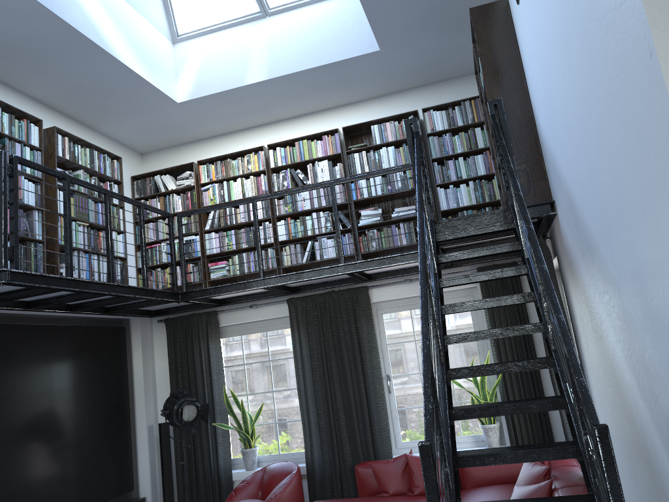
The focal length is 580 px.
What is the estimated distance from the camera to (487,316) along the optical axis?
587 centimetres

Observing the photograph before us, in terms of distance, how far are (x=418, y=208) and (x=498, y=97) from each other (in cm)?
141

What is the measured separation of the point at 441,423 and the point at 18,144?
4411 mm

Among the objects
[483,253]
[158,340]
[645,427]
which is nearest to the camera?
[645,427]

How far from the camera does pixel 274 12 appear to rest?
19.8 ft

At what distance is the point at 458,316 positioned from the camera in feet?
20.3

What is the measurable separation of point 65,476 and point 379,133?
4.59 m

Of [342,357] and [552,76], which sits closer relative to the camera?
[552,76]

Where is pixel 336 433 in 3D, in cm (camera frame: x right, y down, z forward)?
(2, 215, 607)

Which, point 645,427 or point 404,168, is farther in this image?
point 404,168

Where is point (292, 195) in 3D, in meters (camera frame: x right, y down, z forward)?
(-0.47, -0.36, 6.49)

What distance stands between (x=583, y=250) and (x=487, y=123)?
2.35m

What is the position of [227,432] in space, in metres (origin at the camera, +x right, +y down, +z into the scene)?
(-1.18, 2.27, 6.42)

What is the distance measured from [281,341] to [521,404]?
14.0ft

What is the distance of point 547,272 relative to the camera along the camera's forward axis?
2642mm

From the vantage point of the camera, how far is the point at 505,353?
5.76 m

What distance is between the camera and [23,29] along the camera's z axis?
4609mm

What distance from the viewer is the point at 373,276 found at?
20.7 ft

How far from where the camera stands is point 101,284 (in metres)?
4.74

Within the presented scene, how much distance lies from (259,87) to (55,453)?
404 centimetres

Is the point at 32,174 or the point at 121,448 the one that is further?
the point at 121,448

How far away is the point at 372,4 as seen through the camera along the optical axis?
16.1 ft

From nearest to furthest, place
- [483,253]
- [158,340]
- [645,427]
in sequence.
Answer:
1. [645,427]
2. [483,253]
3. [158,340]
